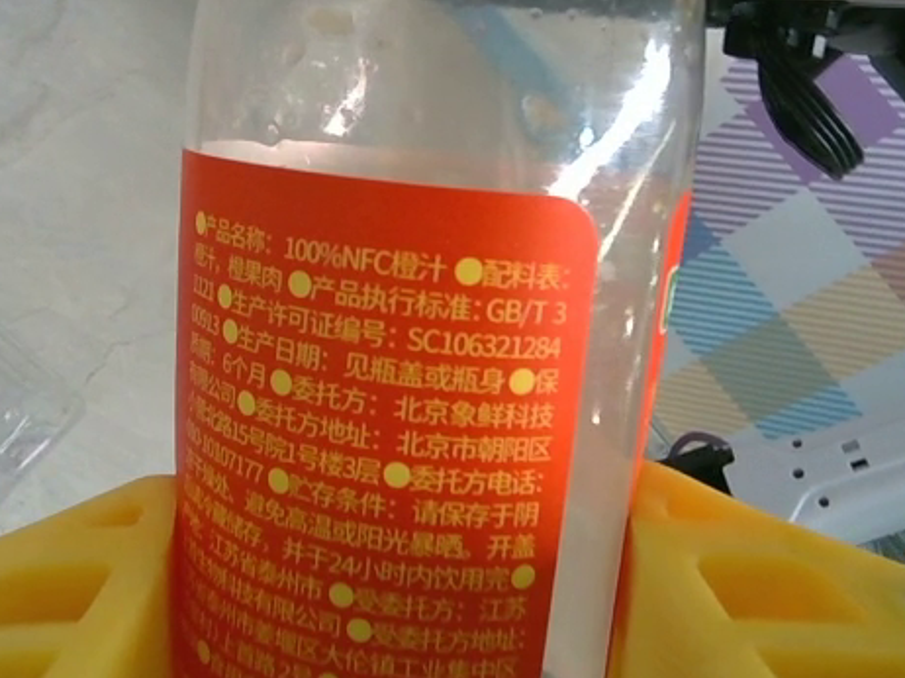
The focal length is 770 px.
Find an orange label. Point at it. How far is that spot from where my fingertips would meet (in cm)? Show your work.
Where the fingertips would meet: at (396, 521), depth ≈ 9.3 cm
Orange label: at (386, 336), depth ≈ 6.1 cm
Ahead = object depth − fingertip depth = 6.1 − 9.3 = -3.2 cm
Right of the fingertips ≈ -0.1 cm
Down from the fingertips ≈ -2.7 cm
Distance = √(ahead² + right² + down²) = √((-3.2)² + (-0.1)² + (-2.7)²) = 4.2 cm
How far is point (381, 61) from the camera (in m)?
0.07
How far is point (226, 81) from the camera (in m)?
0.07
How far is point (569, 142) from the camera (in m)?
0.07
